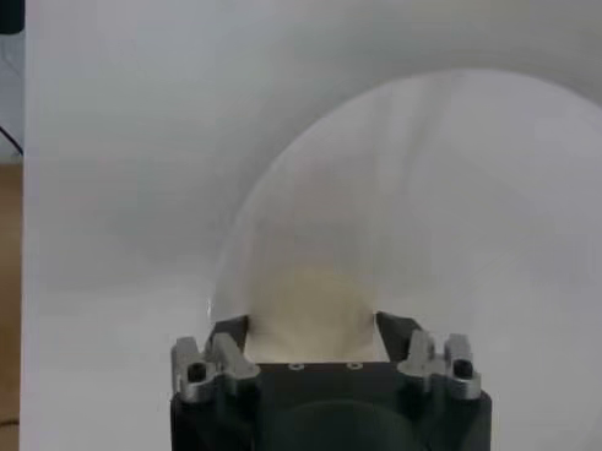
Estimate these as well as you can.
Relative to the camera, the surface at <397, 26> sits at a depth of 25.1cm.
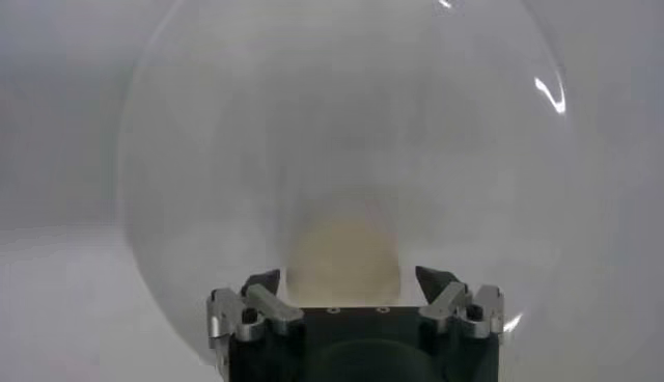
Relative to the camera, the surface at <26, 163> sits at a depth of 19.7cm.
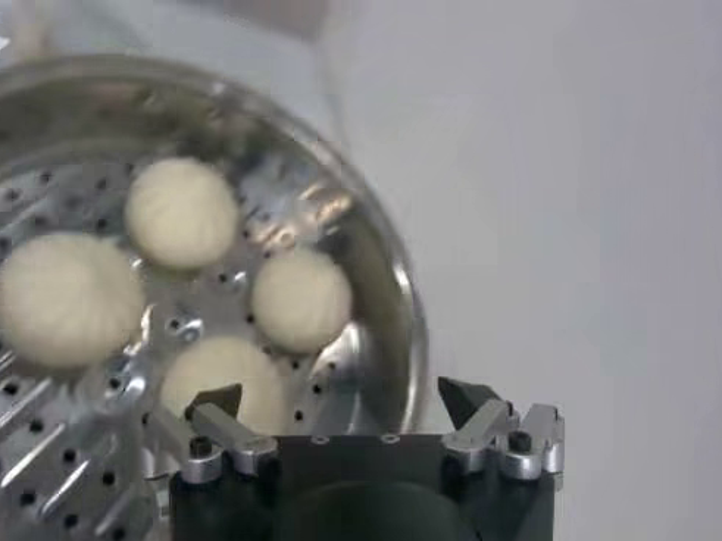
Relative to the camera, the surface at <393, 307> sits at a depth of 33.3cm.
